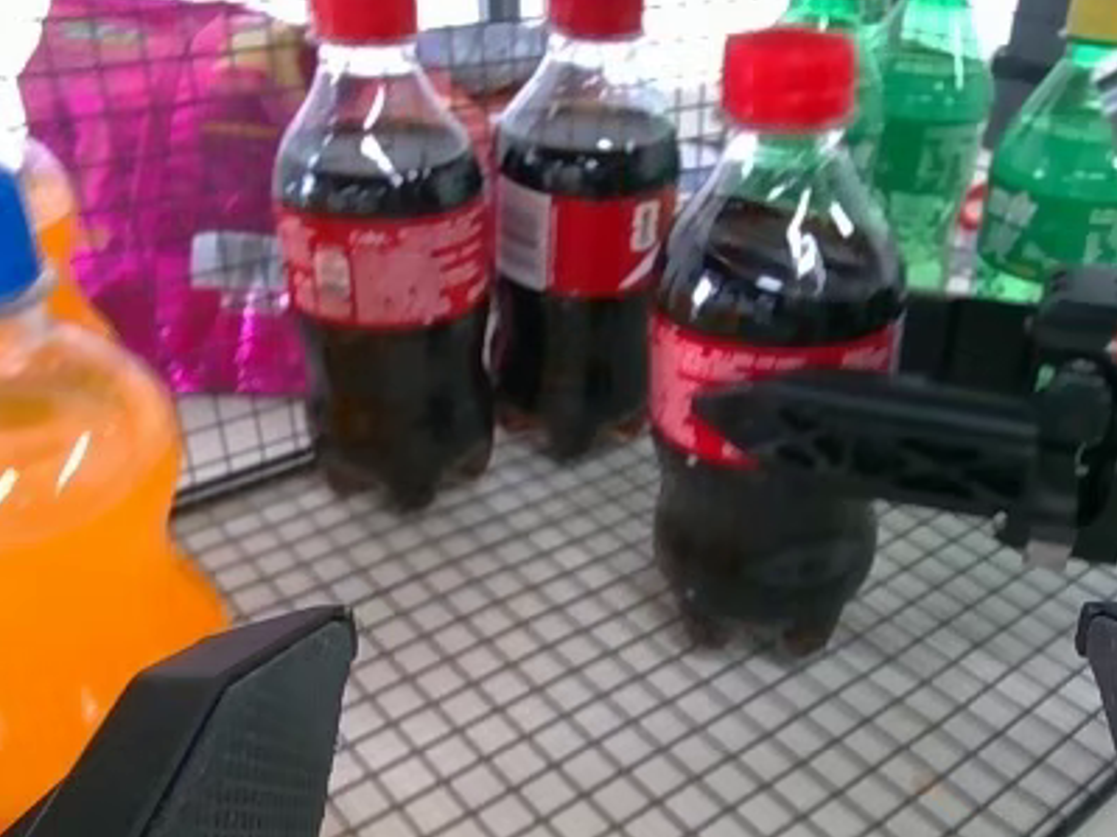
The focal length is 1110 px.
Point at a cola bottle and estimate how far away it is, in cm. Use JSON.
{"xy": [782, 258], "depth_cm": 25.1}
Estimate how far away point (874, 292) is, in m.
0.255
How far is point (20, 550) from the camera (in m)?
0.159
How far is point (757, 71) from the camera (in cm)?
24.3
